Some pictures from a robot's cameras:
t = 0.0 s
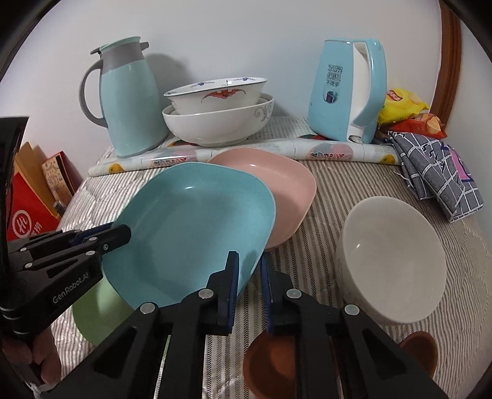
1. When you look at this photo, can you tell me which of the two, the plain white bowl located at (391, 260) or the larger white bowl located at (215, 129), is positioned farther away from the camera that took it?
The larger white bowl.
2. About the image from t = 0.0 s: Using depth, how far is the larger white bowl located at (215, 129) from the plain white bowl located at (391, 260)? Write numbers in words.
Two hundred eighty-two millimetres.
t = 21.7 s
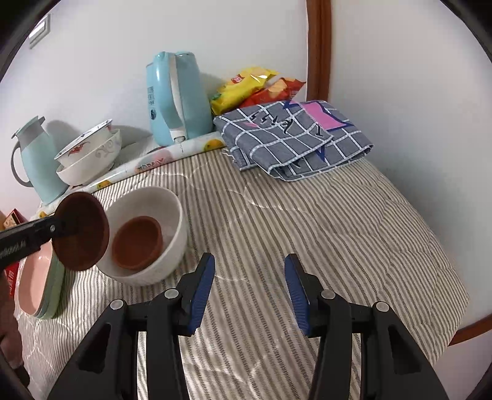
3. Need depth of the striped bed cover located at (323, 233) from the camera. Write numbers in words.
Two hundred twenty-eight millimetres.
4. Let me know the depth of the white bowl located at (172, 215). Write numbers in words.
Two hundred eleven millimetres.
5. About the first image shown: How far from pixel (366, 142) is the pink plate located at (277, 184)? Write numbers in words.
Two hundred twelve millimetres.
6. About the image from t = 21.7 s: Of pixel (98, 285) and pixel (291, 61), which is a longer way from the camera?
Pixel (291, 61).
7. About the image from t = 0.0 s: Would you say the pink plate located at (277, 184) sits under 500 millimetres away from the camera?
Yes.
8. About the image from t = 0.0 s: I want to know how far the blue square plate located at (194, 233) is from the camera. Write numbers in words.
One hundred seventy-one millimetres.
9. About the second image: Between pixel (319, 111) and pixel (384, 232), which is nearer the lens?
Pixel (384, 232).
